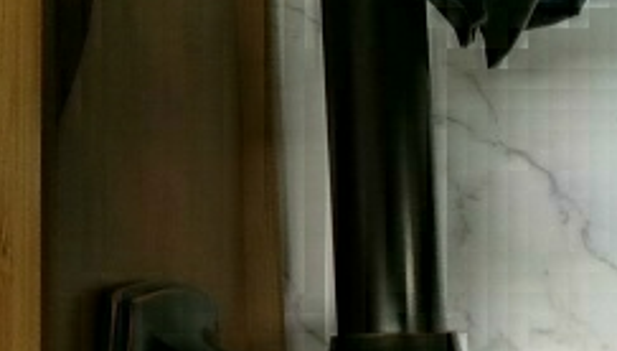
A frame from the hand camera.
- How far is pixel (554, 186) from me, looking through this camera (mm)? Roughly is fine. Say it as you would aloud.
- Two hundred twenty-three millimetres.
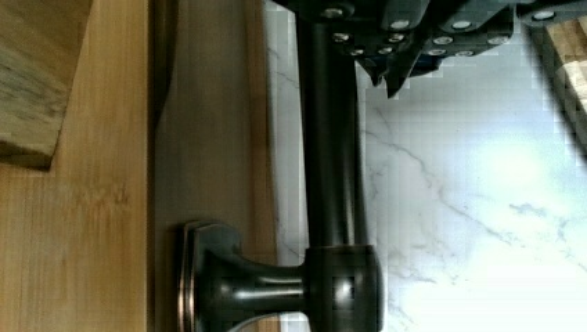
- How far is pixel (442, 93) from me, looking through this camera (mm)? Roughly is fine. Say it as you would aloud.
- Two hundred twenty-eight millimetres.
